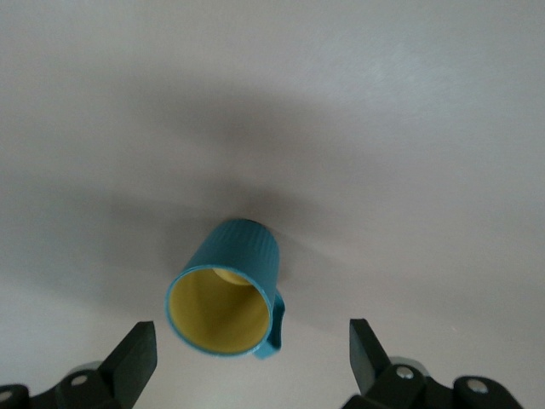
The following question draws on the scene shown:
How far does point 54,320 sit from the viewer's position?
380 mm

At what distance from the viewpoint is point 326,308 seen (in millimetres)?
334

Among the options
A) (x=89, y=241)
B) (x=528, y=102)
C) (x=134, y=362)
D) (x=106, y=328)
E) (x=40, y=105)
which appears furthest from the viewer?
(x=106, y=328)

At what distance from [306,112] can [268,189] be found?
2.95 inches

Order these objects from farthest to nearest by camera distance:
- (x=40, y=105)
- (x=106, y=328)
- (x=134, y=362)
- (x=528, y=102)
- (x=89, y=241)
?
(x=106, y=328) → (x=89, y=241) → (x=40, y=105) → (x=528, y=102) → (x=134, y=362)

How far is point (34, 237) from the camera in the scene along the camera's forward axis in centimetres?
34.4

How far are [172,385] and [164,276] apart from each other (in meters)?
0.153

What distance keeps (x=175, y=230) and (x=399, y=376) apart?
10.25 inches

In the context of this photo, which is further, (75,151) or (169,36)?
(75,151)

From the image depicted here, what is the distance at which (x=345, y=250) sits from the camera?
310 millimetres

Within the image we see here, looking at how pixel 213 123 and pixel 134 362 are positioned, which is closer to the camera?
pixel 134 362

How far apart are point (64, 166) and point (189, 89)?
147 millimetres

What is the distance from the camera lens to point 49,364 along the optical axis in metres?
0.404

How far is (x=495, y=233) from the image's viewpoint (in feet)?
0.946

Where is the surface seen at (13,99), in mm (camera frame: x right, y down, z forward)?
(-237, -97, 296)

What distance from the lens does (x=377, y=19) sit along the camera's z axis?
0.244m

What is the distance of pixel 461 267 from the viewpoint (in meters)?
0.303

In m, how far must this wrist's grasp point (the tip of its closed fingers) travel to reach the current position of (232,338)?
0.111

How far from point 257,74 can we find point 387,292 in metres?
0.234

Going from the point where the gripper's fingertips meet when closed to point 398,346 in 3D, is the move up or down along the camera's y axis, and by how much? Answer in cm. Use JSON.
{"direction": "down", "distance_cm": 8.6}

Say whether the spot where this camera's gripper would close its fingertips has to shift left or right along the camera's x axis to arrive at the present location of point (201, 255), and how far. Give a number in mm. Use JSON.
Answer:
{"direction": "left", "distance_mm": 45}

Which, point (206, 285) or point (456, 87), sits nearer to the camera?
point (456, 87)

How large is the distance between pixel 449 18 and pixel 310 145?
136mm

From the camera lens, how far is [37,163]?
314mm

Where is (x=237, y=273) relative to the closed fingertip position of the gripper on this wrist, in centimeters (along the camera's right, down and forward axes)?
(-1.5, -1.3, 6.4)

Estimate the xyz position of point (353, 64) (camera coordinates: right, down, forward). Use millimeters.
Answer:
(62, -111, 256)

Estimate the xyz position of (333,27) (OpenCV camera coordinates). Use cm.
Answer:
(4.5, -13.6, 24.9)
